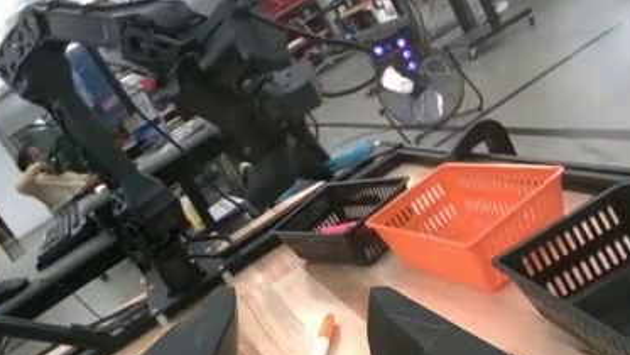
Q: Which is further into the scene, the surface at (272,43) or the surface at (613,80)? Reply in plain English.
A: Of the two, the surface at (272,43) and the surface at (613,80), the farther is the surface at (613,80).
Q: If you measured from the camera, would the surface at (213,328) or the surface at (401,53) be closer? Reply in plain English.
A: Looking at the surface at (213,328) and the surface at (401,53), the camera sits closer to the surface at (213,328).
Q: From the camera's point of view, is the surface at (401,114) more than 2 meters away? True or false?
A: True.
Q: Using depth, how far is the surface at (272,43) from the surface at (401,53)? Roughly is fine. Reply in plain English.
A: A string stretched from the surface at (272,43) to the surface at (401,53) would measure 3.2 meters.
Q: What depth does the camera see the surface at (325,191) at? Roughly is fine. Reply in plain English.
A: Looking through the camera, the surface at (325,191) is about 0.8 meters away.
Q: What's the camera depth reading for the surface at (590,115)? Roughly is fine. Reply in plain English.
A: The camera is separated from the surface at (590,115) by 2.8 meters.
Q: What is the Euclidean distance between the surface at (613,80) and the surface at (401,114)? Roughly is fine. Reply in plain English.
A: The segment joining the surface at (613,80) and the surface at (401,114) has a length of 1.2 meters.
